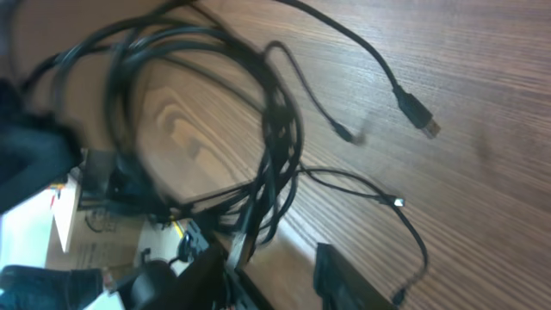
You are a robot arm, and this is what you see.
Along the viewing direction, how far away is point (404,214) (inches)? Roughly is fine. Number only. 11
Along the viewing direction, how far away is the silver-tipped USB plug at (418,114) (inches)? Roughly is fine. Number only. 11
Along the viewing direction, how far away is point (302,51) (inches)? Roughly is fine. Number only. 15
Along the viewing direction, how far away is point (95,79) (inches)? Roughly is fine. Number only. 27
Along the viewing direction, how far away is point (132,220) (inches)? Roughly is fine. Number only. 99
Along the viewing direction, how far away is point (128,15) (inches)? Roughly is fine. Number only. 26
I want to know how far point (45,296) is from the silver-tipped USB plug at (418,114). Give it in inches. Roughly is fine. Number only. 97
